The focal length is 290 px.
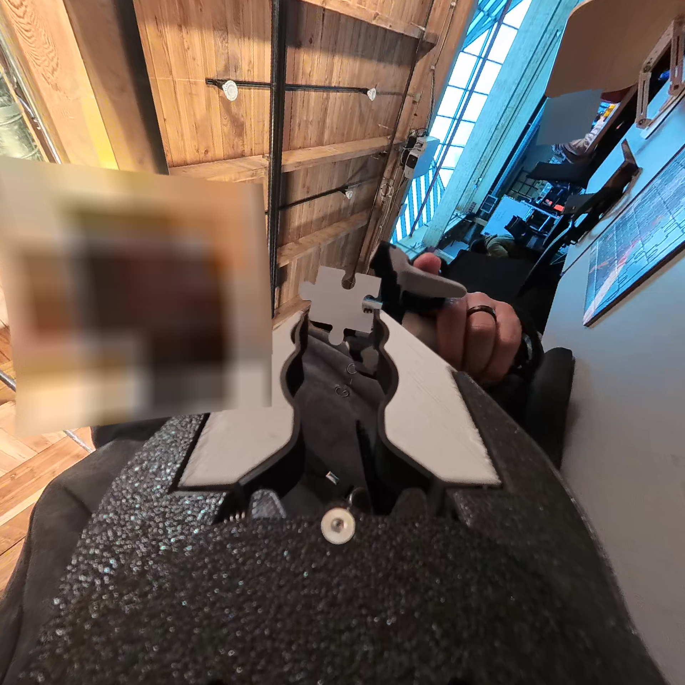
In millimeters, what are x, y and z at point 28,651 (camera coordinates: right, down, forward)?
(-246, 243, 225)

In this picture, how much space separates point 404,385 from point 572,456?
199 millimetres

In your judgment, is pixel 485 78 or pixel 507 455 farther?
pixel 485 78

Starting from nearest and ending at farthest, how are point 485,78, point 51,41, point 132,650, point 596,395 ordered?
point 132,650 < point 596,395 < point 51,41 < point 485,78

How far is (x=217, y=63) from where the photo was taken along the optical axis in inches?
90.91

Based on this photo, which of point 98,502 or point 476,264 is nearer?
point 98,502

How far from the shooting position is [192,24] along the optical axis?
2.049 metres

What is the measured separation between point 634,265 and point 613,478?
0.873 ft

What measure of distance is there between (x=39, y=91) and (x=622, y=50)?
7.317ft

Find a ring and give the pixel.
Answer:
[483,309]

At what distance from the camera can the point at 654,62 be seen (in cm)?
74.9

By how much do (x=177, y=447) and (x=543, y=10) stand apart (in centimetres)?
724.9

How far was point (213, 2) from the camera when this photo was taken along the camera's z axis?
207.0 cm

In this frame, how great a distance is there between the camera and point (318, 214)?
462.4 cm

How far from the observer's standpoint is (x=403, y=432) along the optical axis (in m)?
0.074

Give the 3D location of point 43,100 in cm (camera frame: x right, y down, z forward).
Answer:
(-140.5, -113.8, 135.2)

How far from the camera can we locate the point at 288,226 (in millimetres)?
4202

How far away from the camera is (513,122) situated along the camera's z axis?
4.994 metres
